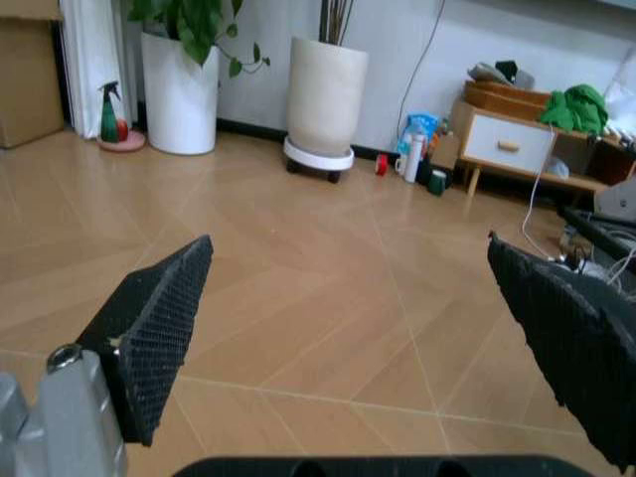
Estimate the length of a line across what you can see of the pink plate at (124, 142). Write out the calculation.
True size: about 20.3 cm
Opposite edges: (102, 147), (144, 138)
Apparent size = sqrt((144 - 102)^2 + (147 - 138)^2) = 43 px
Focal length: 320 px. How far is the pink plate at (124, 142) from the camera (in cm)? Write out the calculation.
Distance = focal length * true size / apparent size = 320 * 20.3 / 43 = 151.1 cm
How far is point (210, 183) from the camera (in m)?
1.47
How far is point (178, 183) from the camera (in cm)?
141.2
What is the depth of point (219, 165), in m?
1.65
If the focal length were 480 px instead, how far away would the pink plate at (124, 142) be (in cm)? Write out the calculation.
Distance = focal length * true size / apparent size = 480 * 20.3 / 43 = 226.6 cm
